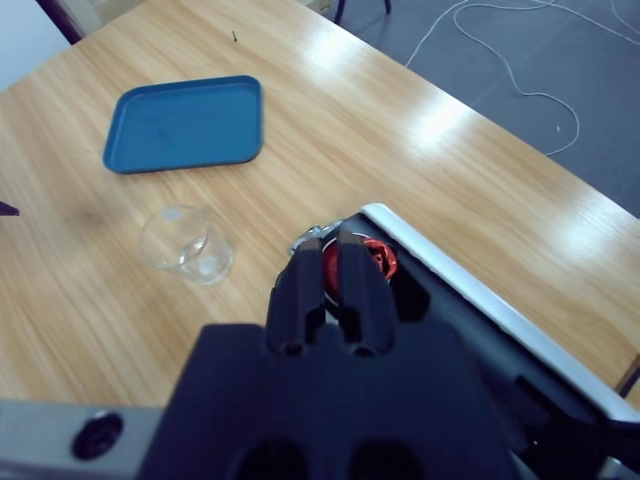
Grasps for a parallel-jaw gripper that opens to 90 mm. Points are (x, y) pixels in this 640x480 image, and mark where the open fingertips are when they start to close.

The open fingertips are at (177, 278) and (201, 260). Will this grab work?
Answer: No

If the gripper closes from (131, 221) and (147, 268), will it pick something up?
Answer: No

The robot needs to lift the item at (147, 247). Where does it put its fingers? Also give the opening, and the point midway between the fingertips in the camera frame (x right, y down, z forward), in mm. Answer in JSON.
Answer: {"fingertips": [[139, 252], [191, 209]], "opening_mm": 85, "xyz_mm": [-215, -31, 392]}

